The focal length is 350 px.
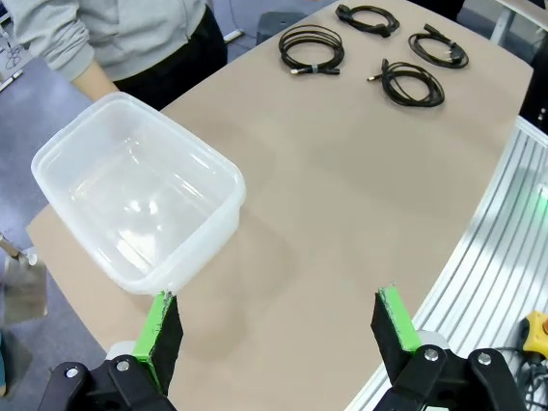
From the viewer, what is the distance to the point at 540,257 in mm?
632

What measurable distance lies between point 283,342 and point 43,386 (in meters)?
1.420

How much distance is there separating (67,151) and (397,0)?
1.022 meters

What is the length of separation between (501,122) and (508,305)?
1.300ft

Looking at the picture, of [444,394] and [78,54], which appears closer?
[444,394]

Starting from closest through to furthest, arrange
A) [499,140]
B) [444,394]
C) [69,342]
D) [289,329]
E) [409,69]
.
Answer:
[444,394] < [289,329] < [499,140] < [409,69] < [69,342]

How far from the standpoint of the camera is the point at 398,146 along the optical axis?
1.998ft

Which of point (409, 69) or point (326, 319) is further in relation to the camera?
point (409, 69)

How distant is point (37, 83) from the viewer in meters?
2.270

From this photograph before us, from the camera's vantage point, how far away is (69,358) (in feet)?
4.099

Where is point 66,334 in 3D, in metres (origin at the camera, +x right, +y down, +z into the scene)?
(-0.938, 0.577, 1.306)

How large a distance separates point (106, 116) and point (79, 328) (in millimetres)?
1193

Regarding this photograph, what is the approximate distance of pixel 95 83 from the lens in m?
0.611

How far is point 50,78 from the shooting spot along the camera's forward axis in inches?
89.35

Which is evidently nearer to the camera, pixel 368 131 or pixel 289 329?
pixel 289 329

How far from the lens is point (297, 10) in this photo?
243.6 centimetres

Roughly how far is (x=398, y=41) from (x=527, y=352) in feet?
2.596

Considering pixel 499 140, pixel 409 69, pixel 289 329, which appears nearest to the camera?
pixel 289 329

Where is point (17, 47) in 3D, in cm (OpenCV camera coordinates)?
(-269.0, -165.6, 268.8)

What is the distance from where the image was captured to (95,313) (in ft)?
1.515

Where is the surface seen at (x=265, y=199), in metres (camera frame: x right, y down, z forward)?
(-0.013, -0.010, 0.557)

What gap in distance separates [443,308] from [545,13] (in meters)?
1.613

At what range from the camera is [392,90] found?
66.5cm
